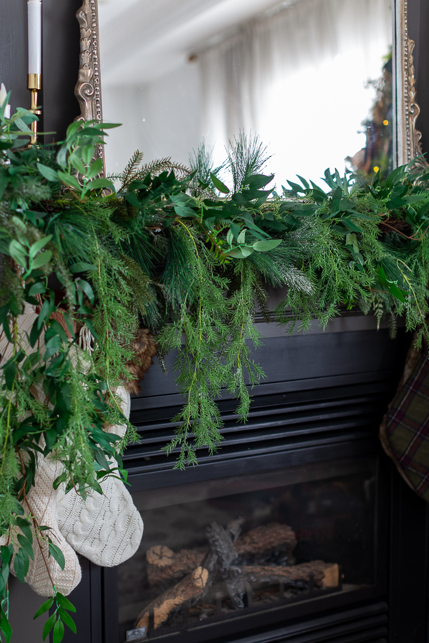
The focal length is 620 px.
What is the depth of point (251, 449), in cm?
131.3
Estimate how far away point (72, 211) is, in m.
0.926
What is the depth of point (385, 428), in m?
1.410
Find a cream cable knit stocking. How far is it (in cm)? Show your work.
Position in the image: (102, 515)
Edge pixels: (97, 564), (119, 386)
Apparent size = sqrt((119 - 97)^2 + (564 - 386)^2) = 179 px
Physical size ≈ 32.1 cm
Distance = focal length * physical size / apparent size = 620 * 32.1 / 179 = 111.2 cm
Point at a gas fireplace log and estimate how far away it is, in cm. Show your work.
Position in the image: (195, 556)
Edge pixels: (147, 569), (294, 533)
Apparent size = sqrt((294 - 147)^2 + (569 - 533)^2) = 151 px
Physical size ≈ 32.8 cm
Distance = focal length * physical size / apparent size = 620 * 32.8 / 151 = 134.7 cm
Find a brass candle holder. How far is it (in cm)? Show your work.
Position in the image: (34, 109)
Edge pixels: (33, 144), (34, 74)
Apparent size = sqrt((34 - 33)^2 + (144 - 74)^2) = 70 px
Physical size ≈ 12.1 cm
Distance = focal length * physical size / apparent size = 620 * 12.1 / 70 = 107.2 cm
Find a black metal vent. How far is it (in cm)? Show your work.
Position in the image: (268, 424)
Edge pixels: (127, 449), (386, 404)
Apparent size = sqrt((386 - 127)^2 + (449 - 404)^2) = 263 px
Physical size ≈ 57.0 cm
Distance = focal length * physical size / apparent size = 620 * 57.0 / 263 = 134.4 cm
